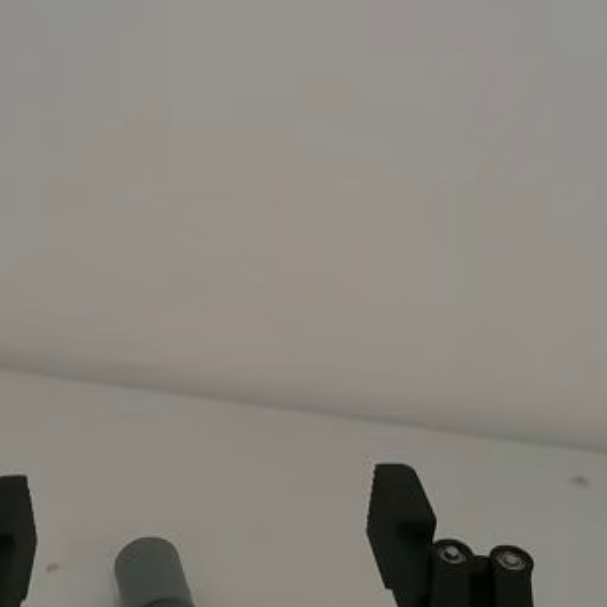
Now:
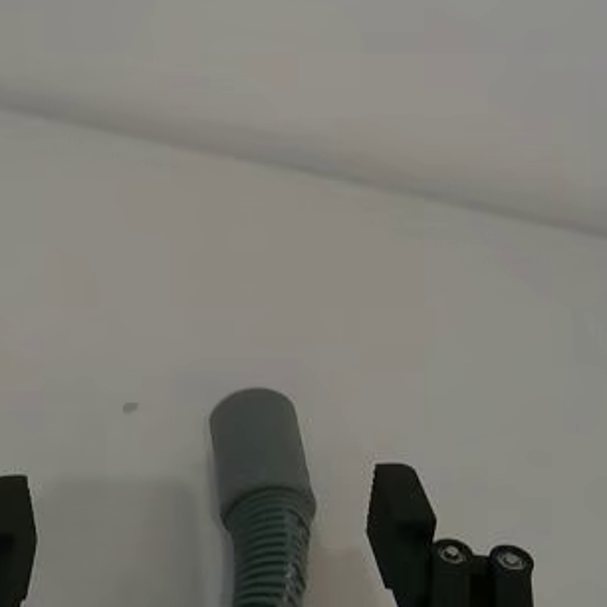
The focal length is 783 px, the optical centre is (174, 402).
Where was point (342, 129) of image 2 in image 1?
[208, 361]
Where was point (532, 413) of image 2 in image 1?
[355, 557]
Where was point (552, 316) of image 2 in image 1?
[367, 490]
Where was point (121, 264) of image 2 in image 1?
[41, 458]
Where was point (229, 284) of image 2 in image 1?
[125, 472]
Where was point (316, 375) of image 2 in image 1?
[194, 535]
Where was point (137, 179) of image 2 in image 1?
[52, 396]
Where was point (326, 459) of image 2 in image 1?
[204, 594]
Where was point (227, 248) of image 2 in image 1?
[123, 446]
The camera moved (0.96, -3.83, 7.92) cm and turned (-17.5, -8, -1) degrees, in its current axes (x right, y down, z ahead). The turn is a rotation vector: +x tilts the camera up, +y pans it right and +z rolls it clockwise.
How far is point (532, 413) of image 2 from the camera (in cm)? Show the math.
In image 1: (355, 557)
Lens distortion: small
Corrected for the turn = (355, 557) rotated by (17.5, 8, 1) degrees = (471, 321)
Parallax in y = 321 − 413 = -92 px
Pixels from centre = 321 − 402 = -81 px
Depth = (focal length × move down − pixels from centre × move ahead) / parallax = (783 × (-3.83) − (-81) × 7.92) / (-92) = (-2998.89 − (-641.52)) / (-92) = -2357.37 / (-92) = 25.6 cm
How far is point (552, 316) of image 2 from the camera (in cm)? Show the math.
In image 1: (367, 490)
Lens distortion: small
Corrected for the turn = (367, 490) rotated by (17.5, 8, 1) degrees = (492, 251)
Parallax in y = 251 − 316 = -65 px
Pixels from centre = 251 − 402 = -151 px
Depth = (focal length × move down − pixels from centre × move ahead) / parallax = (783 × (-3.83) − (-151) × 7.92) / (-65) = (-2998.89 − (-1195.92)) / (-65) = -1802.97 / (-65) = 27.7 cm
